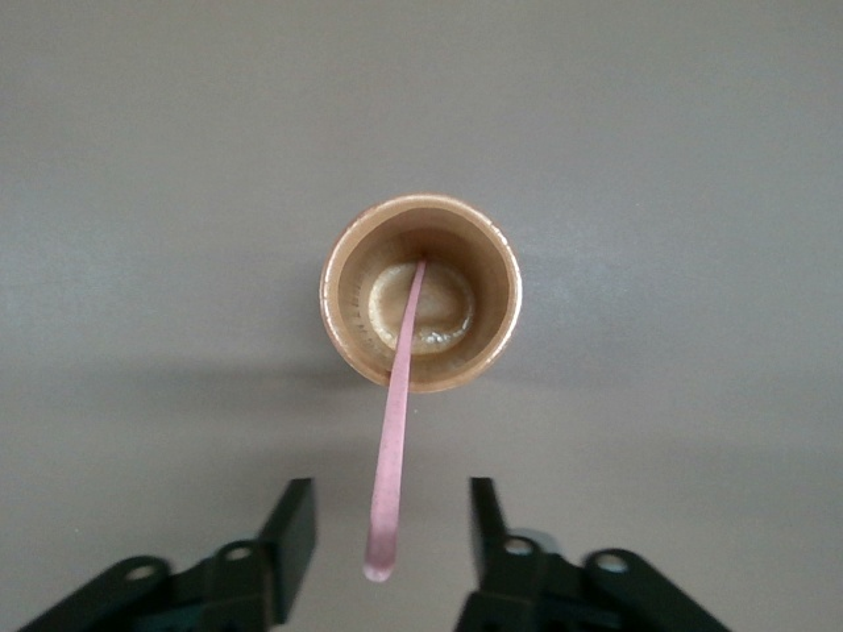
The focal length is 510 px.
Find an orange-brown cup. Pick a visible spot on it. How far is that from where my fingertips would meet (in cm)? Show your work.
Where the fingertips would meet: pixel (390, 503), depth ≈ 16.4 cm
Orange-brown cup: pixel (469, 302), depth ≈ 31.5 cm
Ahead = object depth - fingertip depth = 31.5 - 16.4 = 15.1 cm
Right of the fingertips ≈ 3.9 cm
Down from the fingertips ≈ -7.0 cm
Total distance = √(ahead² + right² + down²) = √(15.1² + 3.9² + (-7.0)²) = 17.1 cm
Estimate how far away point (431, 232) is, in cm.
25.1
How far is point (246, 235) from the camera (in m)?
0.33
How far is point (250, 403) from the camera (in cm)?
32.9
